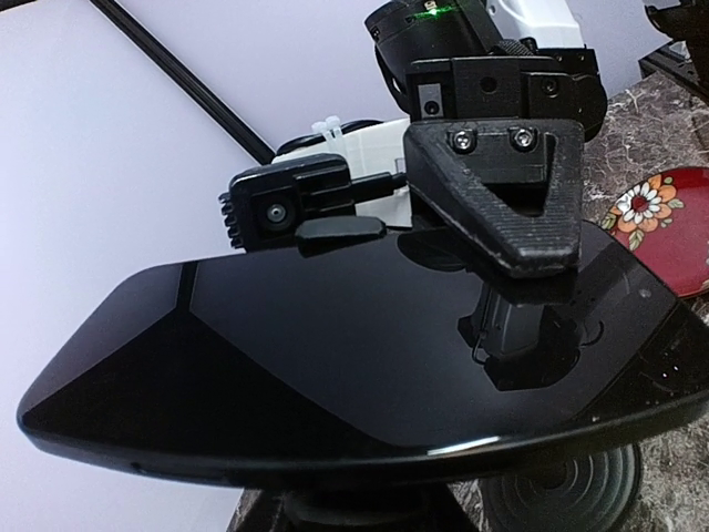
Relative to the camera, the surface at (433, 184) sits at a depth of 11.0 cm.
The distance from the camera to the surface at (281, 111) is 74.4 cm.
The surface at (528, 118) has a depth from the camera of 12.3 cm.
In the depth comparison of the surface at (217, 380) and the surface at (105, 93), the closer one is the surface at (217, 380).
The distance from the camera to the surface at (287, 381) is 6.1 cm.
The distance separating the surface at (287, 381) and the surface at (105, 93) is roughly 77.1 cm.
The camera's distance to the surface at (482, 468) comes out to 4.5 cm.
